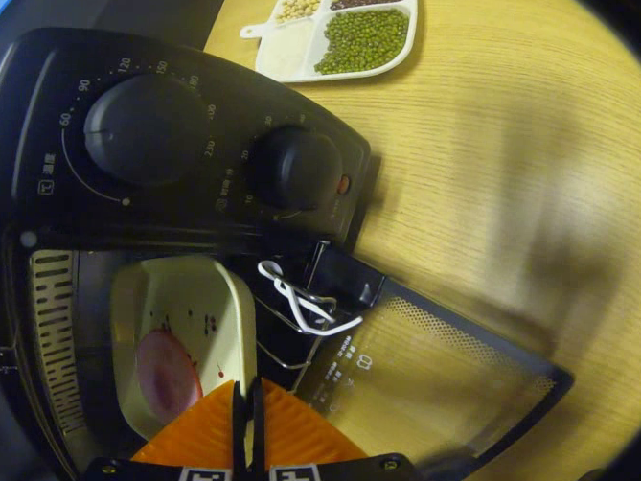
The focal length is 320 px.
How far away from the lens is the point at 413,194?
17.0cm

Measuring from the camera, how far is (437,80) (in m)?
0.154

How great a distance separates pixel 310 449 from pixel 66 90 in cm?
14.6

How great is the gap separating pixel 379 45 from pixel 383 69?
29mm

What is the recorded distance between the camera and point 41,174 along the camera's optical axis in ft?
0.183

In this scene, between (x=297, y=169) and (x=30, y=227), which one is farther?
(x=297, y=169)

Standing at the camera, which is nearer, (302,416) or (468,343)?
(302,416)

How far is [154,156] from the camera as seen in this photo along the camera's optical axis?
0.070 meters

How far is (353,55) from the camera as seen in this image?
0.581 ft

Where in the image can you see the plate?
(183,307)

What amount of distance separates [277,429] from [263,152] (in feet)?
0.380

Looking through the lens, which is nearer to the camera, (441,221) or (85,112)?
(85,112)

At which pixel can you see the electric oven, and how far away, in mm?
[11, 193], 50 mm

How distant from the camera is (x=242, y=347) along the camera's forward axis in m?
0.122

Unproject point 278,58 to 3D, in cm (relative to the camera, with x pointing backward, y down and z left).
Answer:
(-21.9, -17.7, 2.4)

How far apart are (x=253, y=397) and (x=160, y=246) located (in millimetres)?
84

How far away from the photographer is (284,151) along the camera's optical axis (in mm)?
107

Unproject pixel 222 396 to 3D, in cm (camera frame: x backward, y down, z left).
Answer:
(-11.1, 7.6, 3.8)

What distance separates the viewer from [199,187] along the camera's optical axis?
97mm
